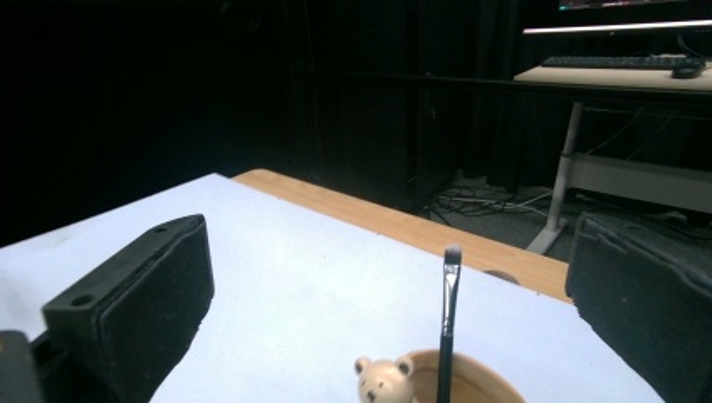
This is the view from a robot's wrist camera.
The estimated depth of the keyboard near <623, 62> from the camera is 45.8 inches.
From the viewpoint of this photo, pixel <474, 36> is 73.3 inches away.
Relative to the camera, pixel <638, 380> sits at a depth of 10.8 inches.
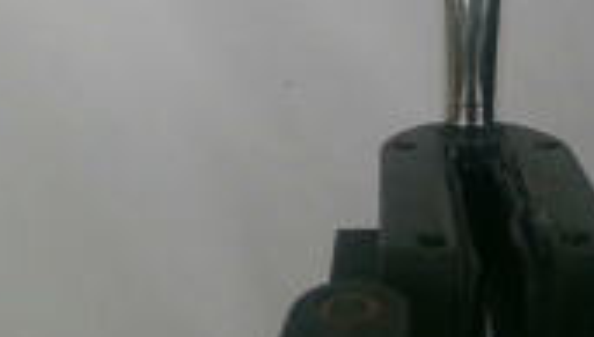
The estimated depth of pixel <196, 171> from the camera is 6.9 inches.
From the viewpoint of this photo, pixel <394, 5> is 6.5 inches away.
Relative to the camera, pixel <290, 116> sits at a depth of 6.8 inches.
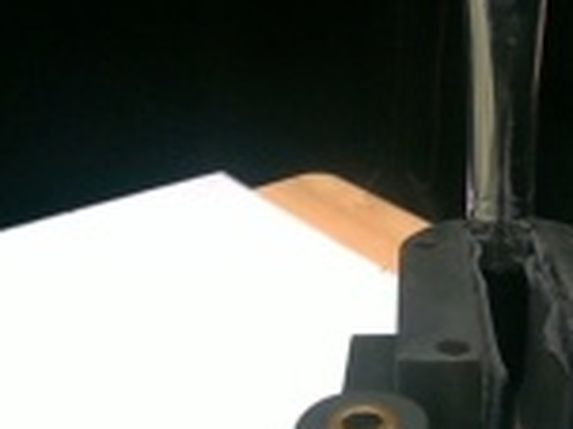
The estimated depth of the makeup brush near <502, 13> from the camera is 3.5 inches.
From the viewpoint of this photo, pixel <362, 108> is 63.1 inches away.
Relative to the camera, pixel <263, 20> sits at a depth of 54.7 inches.
